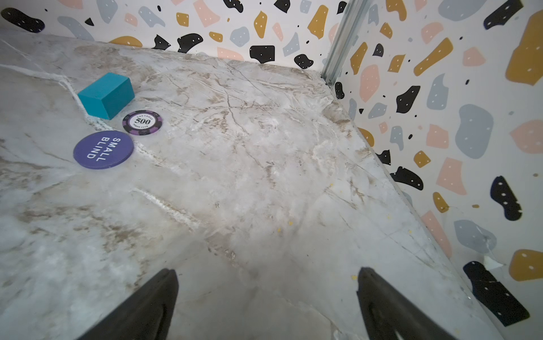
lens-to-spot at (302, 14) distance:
0.37 m
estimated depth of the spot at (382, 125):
0.34 m
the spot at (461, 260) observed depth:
0.24 m
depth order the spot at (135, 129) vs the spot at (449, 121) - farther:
the spot at (449, 121)
